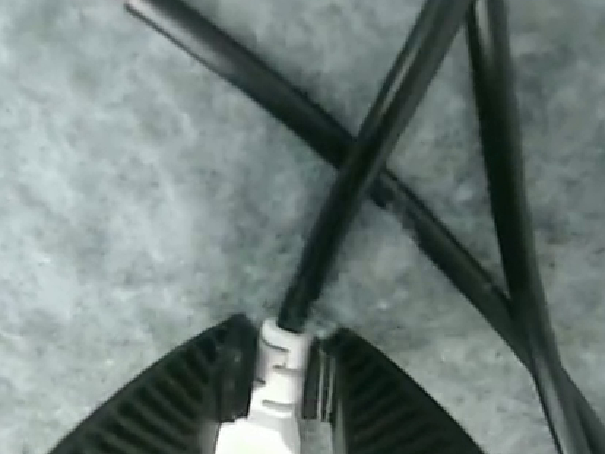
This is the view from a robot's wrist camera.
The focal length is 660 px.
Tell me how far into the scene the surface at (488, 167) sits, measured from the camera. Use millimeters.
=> 98 mm
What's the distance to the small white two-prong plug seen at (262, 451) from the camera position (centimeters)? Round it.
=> 12 cm
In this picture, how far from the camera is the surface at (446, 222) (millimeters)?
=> 104 mm
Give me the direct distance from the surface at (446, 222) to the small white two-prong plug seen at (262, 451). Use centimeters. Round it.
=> 5 cm
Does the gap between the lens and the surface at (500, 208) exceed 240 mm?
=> nope
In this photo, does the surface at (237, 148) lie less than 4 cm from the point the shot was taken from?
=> nope
